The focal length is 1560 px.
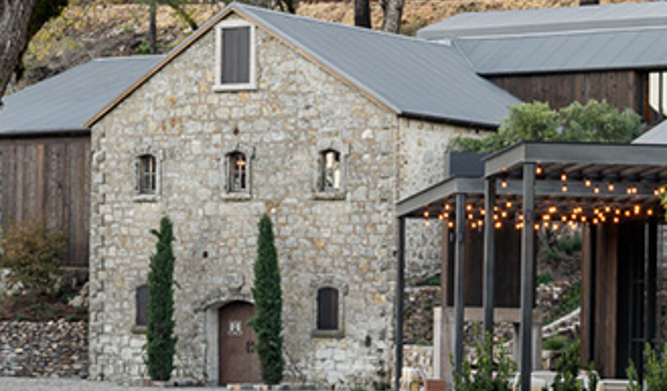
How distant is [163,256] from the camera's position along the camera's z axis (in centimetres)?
2959

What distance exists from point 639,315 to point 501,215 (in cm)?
250

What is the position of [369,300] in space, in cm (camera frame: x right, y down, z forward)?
(65, 186, 2757)

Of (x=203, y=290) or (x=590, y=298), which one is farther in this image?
(x=203, y=290)

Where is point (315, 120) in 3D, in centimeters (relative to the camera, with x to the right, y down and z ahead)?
(-33, -135, 2810)

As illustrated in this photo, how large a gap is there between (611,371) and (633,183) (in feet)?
16.2

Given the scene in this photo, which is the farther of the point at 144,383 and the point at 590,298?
the point at 144,383

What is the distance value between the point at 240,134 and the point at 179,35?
61.8 feet

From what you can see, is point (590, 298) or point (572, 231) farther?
point (572, 231)

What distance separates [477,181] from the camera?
1896 cm

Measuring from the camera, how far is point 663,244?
20.3m

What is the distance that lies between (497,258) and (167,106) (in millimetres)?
7140

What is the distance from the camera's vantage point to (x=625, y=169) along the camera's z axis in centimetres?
1635

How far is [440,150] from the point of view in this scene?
1118 inches

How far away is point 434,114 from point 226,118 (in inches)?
158

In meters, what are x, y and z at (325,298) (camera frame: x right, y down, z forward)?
(-0.14, 1.86, 28.17)

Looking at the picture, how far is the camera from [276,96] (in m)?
28.6

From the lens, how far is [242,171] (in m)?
29.3

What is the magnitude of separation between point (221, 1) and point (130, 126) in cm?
1290

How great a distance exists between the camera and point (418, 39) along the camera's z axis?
112 ft

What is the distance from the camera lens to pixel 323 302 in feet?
92.5
